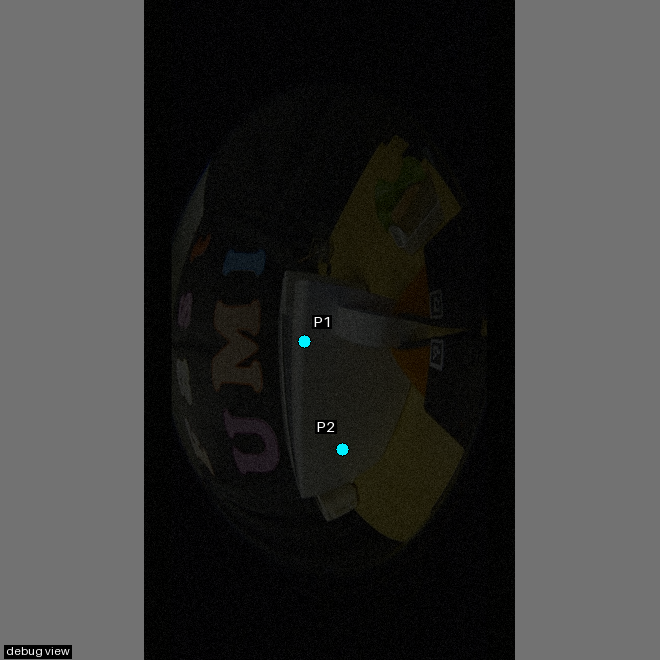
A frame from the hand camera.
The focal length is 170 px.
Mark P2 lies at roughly 16.5 centimetres from the camera.
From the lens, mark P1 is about 11.5 centimetres away.
